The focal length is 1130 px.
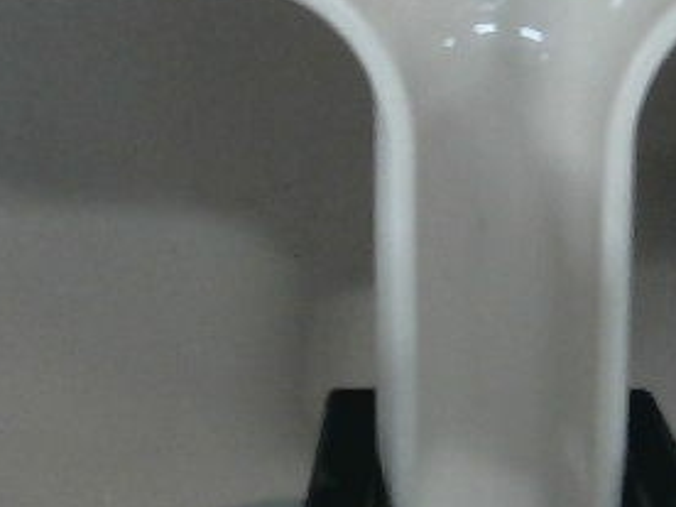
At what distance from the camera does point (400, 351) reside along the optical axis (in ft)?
0.474

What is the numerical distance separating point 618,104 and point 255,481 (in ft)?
0.370

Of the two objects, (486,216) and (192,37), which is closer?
(486,216)

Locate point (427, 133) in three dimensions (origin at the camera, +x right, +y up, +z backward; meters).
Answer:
(0.012, 0.016, -0.151)

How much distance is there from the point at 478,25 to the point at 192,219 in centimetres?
7.6

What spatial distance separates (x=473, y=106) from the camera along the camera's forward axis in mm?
153

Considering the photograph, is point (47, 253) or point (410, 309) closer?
point (410, 309)

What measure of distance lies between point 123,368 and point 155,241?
26 mm

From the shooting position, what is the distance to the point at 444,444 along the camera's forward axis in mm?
154

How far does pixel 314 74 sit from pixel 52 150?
4.9 centimetres

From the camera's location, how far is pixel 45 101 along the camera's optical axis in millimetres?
202

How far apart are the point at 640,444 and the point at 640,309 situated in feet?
0.258

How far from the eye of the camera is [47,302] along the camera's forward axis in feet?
0.695

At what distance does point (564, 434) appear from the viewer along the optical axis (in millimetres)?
152

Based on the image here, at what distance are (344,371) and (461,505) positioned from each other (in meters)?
0.064

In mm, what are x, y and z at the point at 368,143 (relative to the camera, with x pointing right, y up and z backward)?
(6, 20, -203)

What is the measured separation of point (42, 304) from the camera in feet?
0.696

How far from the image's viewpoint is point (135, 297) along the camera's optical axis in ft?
0.694

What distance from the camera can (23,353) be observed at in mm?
215

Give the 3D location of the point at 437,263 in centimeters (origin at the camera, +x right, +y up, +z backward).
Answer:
(1.3, -0.1, -15.2)

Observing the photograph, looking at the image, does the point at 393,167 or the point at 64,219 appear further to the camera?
the point at 64,219
